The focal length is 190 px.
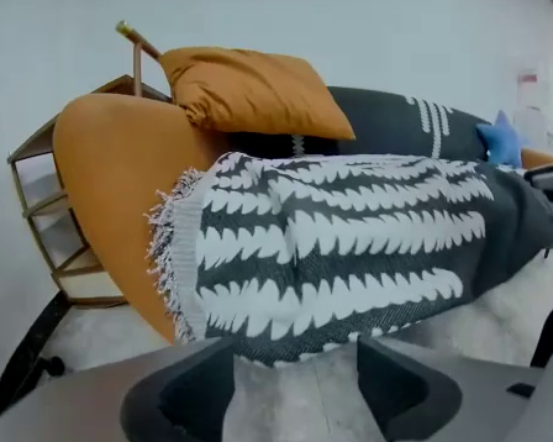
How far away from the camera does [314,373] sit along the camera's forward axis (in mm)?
312

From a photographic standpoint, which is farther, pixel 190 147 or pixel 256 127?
pixel 256 127

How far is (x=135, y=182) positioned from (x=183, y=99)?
0.769 feet

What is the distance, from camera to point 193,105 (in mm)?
321

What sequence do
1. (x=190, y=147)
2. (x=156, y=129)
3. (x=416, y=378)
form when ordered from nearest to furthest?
(x=416, y=378)
(x=156, y=129)
(x=190, y=147)

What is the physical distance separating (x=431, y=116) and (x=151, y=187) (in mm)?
1057

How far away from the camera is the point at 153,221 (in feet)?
0.701

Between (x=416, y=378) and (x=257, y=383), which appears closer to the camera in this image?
(x=416, y=378)

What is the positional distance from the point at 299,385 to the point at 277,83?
2.242ft

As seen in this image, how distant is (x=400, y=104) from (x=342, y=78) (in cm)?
26.8

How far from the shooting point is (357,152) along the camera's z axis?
0.683 metres

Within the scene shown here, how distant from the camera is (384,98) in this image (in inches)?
25.46

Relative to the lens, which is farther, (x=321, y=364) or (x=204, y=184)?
(x=321, y=364)

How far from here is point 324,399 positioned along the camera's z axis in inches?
10.24

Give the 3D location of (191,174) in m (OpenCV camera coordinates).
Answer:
(-0.133, -0.075, 0.286)

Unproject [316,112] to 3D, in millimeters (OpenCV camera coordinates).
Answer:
(102, -293, 468)

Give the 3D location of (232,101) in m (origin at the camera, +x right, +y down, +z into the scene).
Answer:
(-0.092, -0.244, 0.355)

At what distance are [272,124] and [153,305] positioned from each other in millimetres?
437

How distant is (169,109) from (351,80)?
746 millimetres

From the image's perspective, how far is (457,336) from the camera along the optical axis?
29.8 cm

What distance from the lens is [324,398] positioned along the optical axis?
0.262 metres

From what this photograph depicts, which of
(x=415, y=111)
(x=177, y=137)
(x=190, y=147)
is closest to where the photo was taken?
(x=177, y=137)

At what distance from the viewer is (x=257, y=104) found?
381 mm
